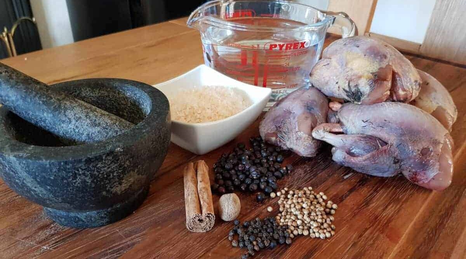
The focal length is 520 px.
| farther from camera (the cinnamon stick near (198, 197) vs the water in measuring jug near (263, 54)) | The water in measuring jug |
| est. distance the water in measuring jug near (263, 54) to the white ceramic bowl near (217, 128) | 0.138 m |
| distance from camera to point (400, 193) | 0.544 m |
| the white ceramic bowl near (217, 128) observed depth | 0.550 m |
